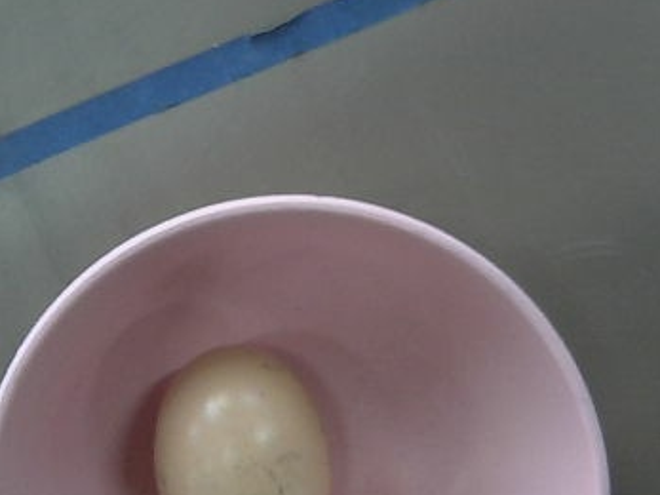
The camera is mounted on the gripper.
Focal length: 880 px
the spot at pixel (213,463) depth estimate (inches): 8.2
viewer distance to the spot at pixel (349,90) (inches): 9.3
measured depth of the spot at pixel (630,292) (inches): 9.5
camera range to the spot at pixel (103,376) (inches): 8.5
the spot at pixel (432,42) distance from viewpoint (inches): 9.3
the spot at pixel (221,446) distance from viewpoint (inches): 8.2
measured depth of the spot at pixel (343,404) (inches): 9.2
